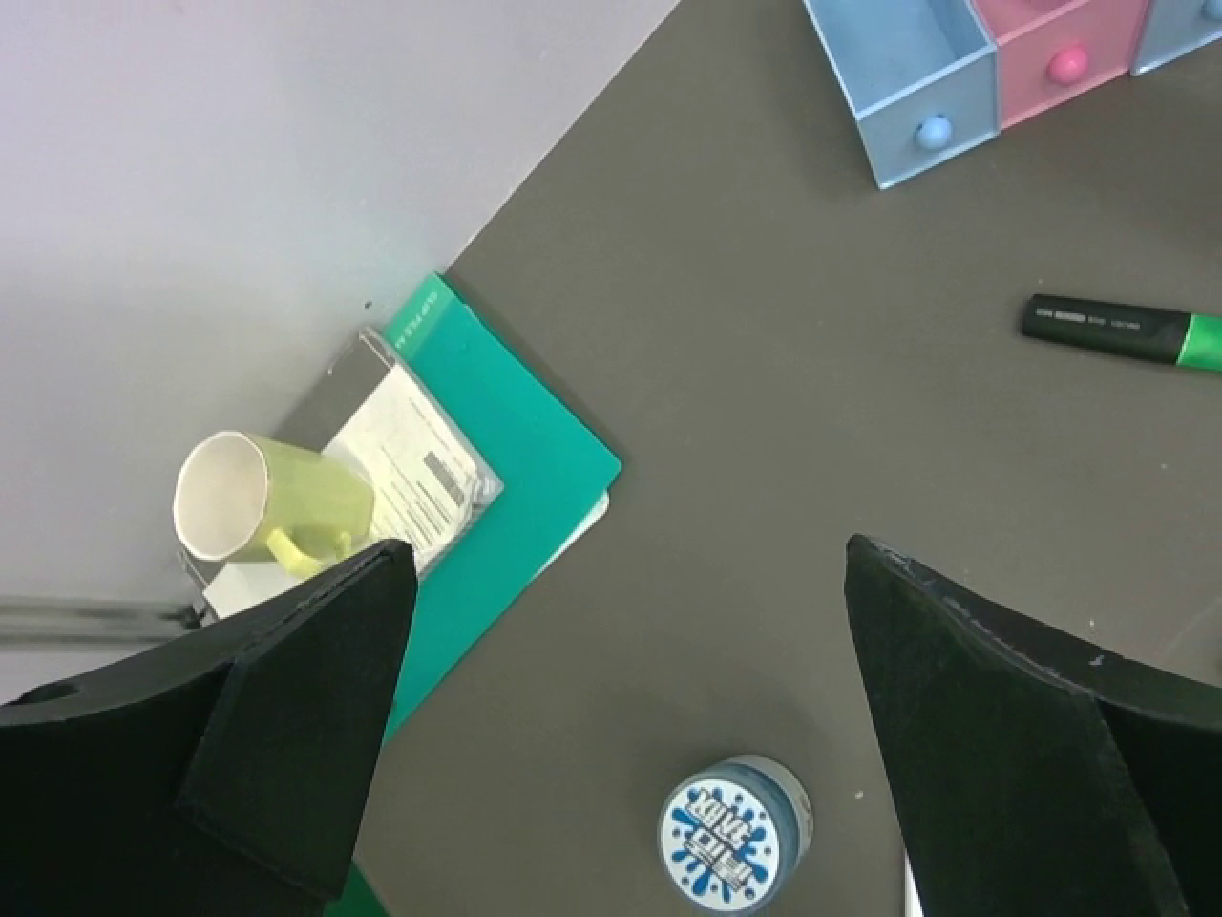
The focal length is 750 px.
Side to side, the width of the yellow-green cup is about 7.3 cm.
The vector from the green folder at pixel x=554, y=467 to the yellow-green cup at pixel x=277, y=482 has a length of 17.6 cm.
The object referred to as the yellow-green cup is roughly 12.7 cm long.
